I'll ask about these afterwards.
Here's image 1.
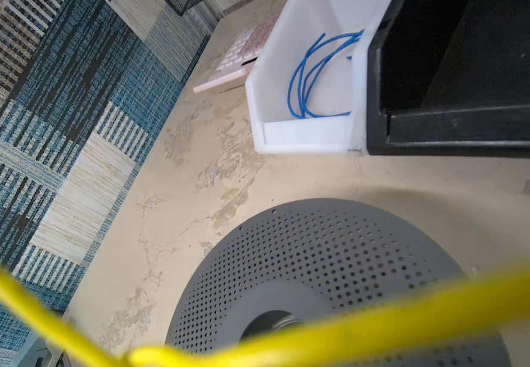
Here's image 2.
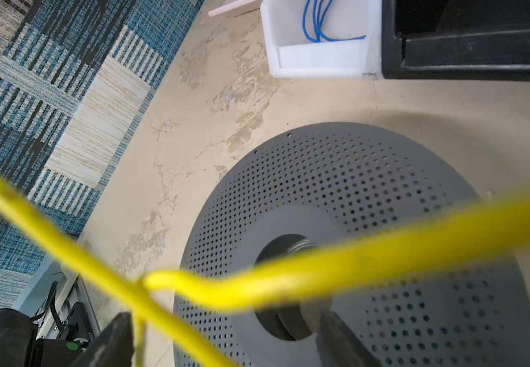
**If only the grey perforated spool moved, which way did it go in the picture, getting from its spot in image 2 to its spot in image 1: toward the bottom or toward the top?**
toward the bottom

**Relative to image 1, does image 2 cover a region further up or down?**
down

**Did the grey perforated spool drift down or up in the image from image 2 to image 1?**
down

